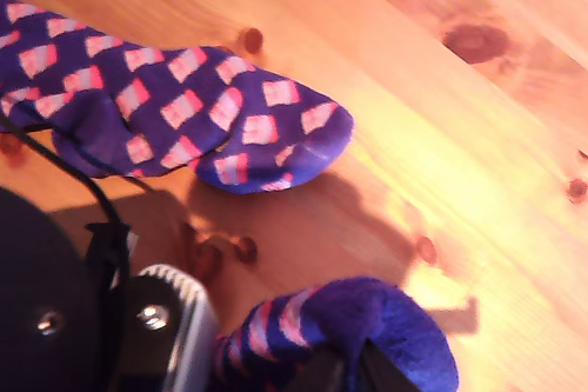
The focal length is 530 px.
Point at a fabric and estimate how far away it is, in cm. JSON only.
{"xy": [144, 111], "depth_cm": 29.0}
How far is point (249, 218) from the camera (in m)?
0.315
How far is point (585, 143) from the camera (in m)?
0.335
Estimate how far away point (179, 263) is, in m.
0.309
